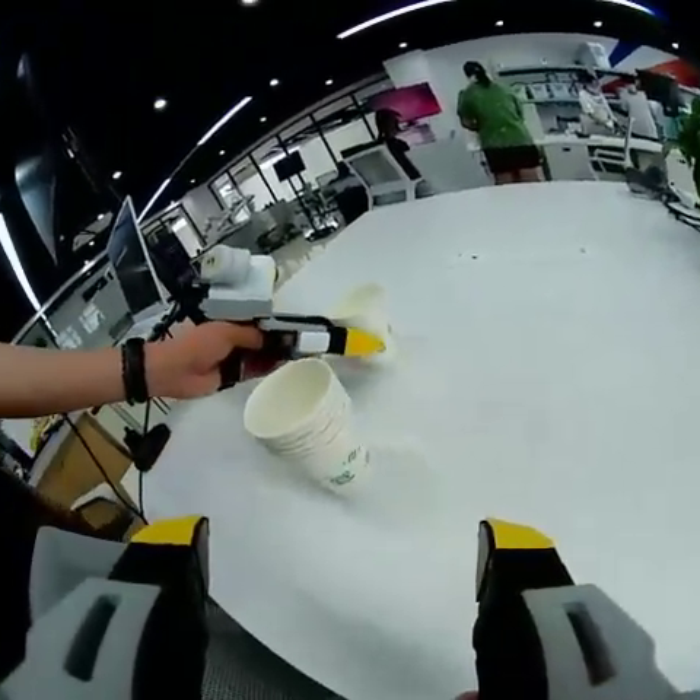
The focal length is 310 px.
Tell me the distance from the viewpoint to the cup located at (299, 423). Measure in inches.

7.6in

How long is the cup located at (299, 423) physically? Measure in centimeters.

11.2cm

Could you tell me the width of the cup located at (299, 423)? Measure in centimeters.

6.4cm

